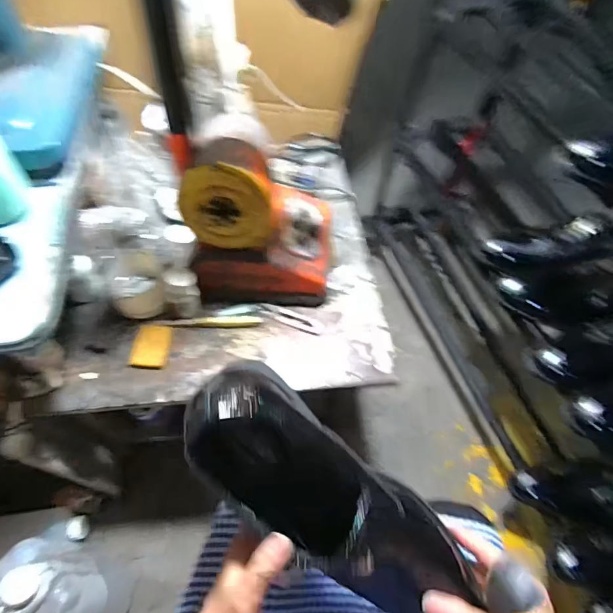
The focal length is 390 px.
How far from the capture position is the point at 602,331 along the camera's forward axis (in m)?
0.633

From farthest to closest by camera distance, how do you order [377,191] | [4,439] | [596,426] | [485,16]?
1. [377,191]
2. [485,16]
3. [596,426]
4. [4,439]

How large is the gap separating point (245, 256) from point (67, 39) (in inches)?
15.62

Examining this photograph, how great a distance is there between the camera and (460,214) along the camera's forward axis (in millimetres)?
1116

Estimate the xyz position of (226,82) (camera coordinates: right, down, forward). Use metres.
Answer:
(-0.151, -0.395, 0.742)

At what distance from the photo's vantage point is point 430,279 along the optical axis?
1.125m

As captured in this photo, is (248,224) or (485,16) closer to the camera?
(248,224)

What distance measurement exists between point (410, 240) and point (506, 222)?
0.236 m

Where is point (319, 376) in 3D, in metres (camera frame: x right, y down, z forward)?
(0.017, 0.109, 0.575)

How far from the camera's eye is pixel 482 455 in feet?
2.982

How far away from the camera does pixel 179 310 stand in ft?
1.933

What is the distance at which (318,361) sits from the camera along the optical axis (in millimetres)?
590

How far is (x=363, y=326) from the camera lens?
615 mm

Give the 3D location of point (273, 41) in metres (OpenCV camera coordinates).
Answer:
(-0.073, -0.512, 0.836)

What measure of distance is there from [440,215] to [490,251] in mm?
414

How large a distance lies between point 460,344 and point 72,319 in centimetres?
88.1

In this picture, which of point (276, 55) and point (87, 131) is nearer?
point (87, 131)

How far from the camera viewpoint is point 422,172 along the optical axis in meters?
1.056

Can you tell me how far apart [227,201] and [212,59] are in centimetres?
34.9

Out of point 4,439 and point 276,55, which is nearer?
point 4,439

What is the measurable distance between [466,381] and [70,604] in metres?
0.897

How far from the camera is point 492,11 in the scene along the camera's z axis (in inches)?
32.11

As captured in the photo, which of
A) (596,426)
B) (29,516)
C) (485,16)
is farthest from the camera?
(485,16)
